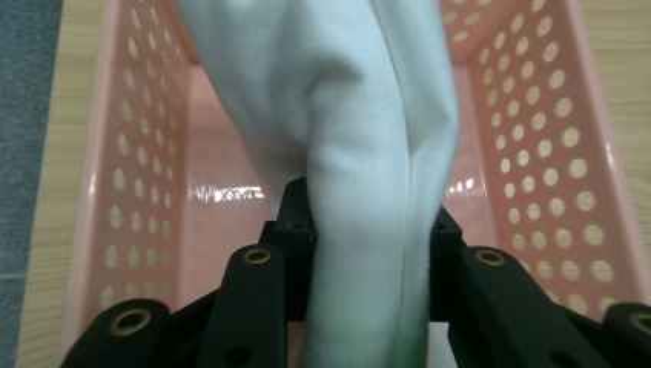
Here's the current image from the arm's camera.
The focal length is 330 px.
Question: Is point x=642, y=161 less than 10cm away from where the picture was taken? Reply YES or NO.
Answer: NO.

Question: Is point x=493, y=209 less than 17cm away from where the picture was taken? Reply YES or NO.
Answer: NO.

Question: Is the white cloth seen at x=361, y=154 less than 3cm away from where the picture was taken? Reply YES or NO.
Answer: NO.

